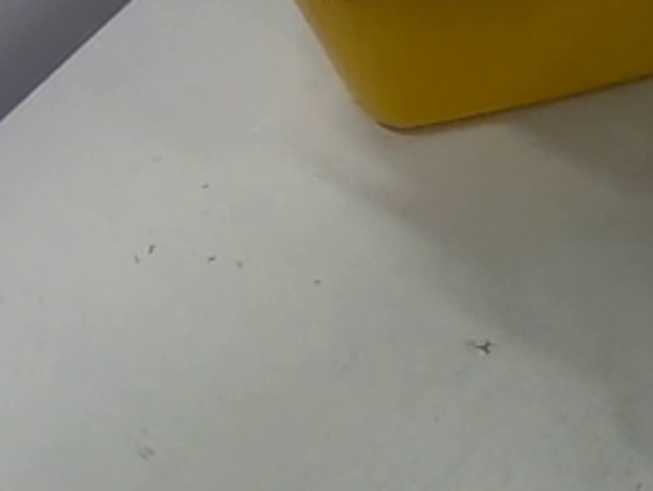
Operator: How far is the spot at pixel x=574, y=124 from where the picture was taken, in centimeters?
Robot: 56.3 centimeters
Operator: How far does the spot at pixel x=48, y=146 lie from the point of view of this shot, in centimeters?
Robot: 69.6 centimeters
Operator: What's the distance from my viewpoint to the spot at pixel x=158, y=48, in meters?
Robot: 0.720 meters
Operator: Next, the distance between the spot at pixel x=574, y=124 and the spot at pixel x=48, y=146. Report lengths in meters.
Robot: 0.350 meters
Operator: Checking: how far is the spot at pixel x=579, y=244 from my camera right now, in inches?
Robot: 20.3 inches
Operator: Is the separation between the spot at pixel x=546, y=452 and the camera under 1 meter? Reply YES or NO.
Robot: YES
